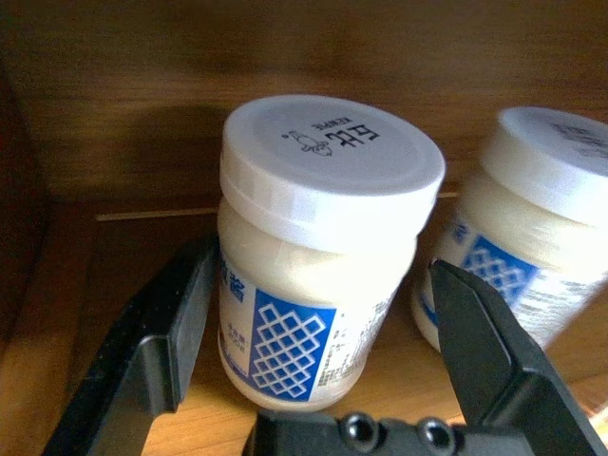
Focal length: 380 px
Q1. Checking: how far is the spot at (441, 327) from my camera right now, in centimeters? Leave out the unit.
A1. 10.4

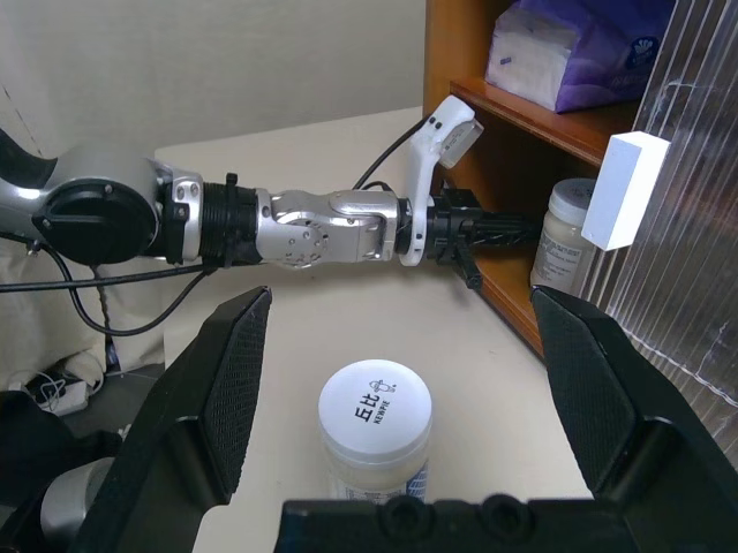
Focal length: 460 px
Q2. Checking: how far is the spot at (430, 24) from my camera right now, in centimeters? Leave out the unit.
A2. 32.4

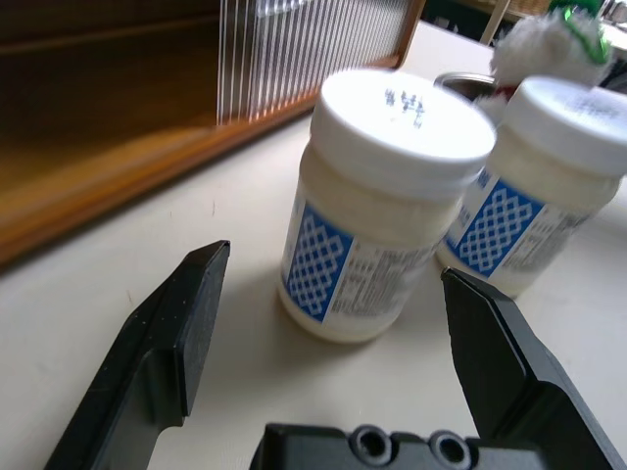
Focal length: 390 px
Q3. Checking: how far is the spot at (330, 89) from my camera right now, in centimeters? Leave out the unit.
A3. 12.3

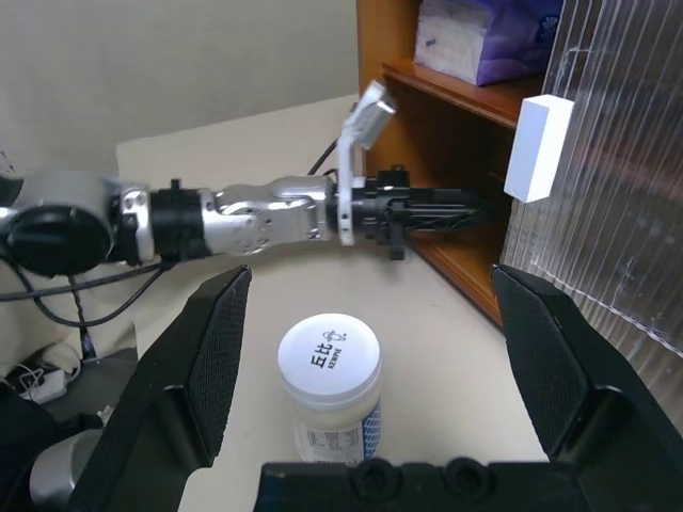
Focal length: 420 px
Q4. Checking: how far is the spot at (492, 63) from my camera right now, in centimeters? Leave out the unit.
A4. 28.7

